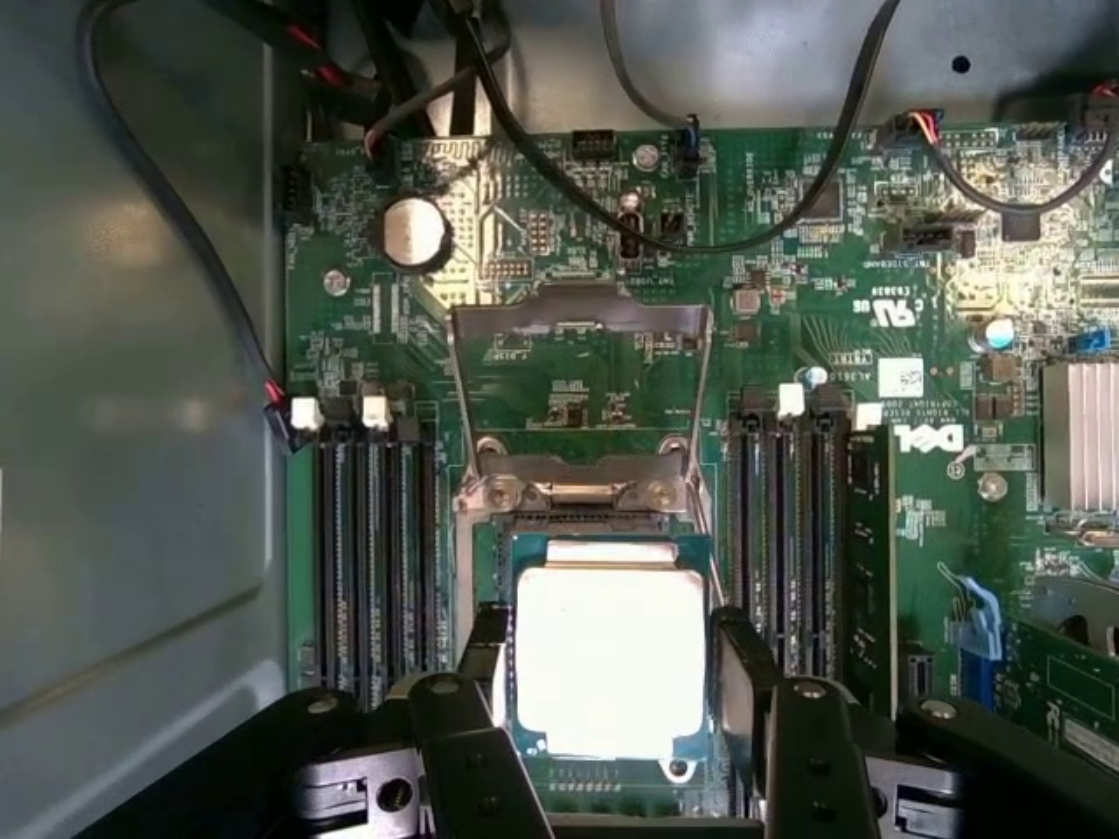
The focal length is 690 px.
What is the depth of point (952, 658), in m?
0.202
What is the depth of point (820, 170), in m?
0.193
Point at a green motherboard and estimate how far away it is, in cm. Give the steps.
Location: (841, 374)
Opposite edges: (303, 450), (1060, 450)
Apparent size = 1060 - 303 = 757 px
True size: about 22.1 cm
Depth = focal length * true size / apparent size = 690 * 22.1 / 757 = 20.1 cm
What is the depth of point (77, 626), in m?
0.128
